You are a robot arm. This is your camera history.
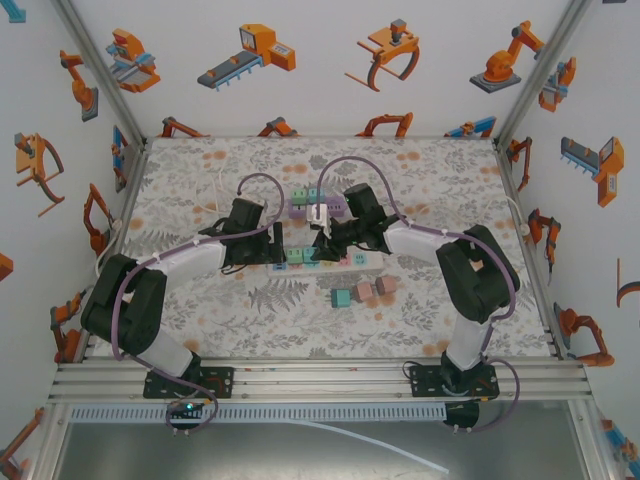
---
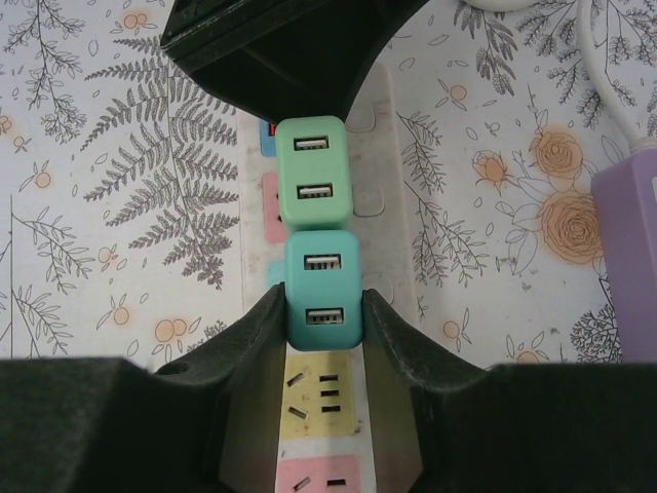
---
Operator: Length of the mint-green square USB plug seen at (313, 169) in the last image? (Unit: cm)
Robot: 4.0 cm
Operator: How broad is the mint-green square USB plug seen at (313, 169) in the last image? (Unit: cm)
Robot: 2.5 cm
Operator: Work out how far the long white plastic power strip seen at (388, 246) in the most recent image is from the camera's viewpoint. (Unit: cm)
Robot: 18.3 cm
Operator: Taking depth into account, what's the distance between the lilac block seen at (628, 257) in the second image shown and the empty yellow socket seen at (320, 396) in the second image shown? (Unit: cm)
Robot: 16.4 cm
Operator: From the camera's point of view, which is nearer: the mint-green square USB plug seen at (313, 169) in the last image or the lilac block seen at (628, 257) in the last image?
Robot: the mint-green square USB plug
